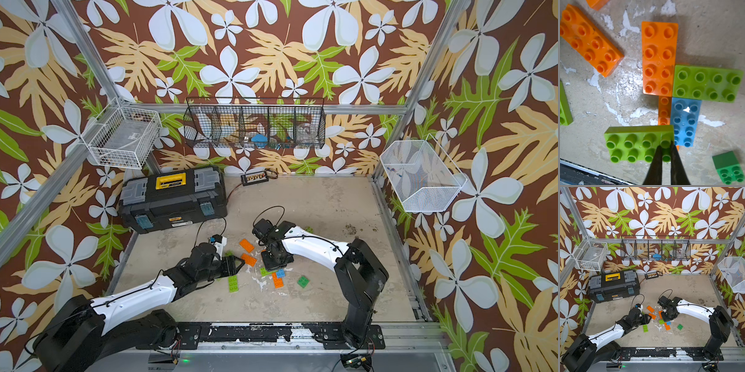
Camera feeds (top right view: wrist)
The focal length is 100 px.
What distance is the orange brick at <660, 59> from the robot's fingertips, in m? 0.080 meters
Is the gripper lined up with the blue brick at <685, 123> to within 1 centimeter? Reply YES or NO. NO
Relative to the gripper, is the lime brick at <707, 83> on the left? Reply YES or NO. NO
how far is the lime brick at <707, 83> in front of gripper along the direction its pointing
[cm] 3.2 centimeters
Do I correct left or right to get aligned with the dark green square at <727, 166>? Right
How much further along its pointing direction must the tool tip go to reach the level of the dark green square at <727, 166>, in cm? 2.3 centimeters
